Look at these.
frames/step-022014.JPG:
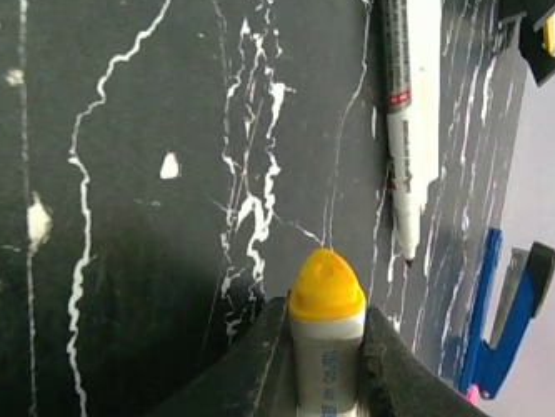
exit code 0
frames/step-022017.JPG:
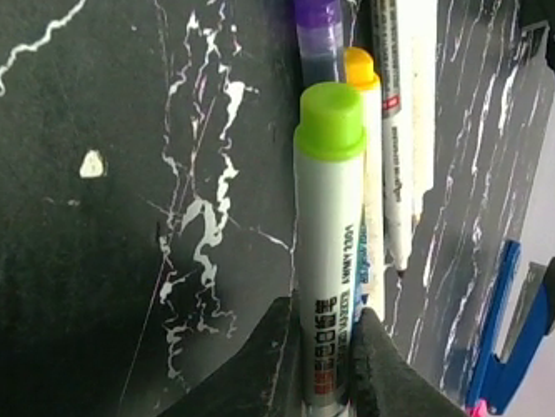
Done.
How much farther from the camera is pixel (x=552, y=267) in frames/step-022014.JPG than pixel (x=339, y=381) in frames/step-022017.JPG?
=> 422 mm
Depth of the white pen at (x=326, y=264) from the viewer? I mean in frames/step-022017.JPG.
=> About 106 mm
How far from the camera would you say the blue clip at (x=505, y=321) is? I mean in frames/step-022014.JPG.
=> About 561 mm
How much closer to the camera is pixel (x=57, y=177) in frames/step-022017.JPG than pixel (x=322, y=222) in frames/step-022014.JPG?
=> 75 mm
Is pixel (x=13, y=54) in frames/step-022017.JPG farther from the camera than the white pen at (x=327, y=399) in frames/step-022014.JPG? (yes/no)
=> No
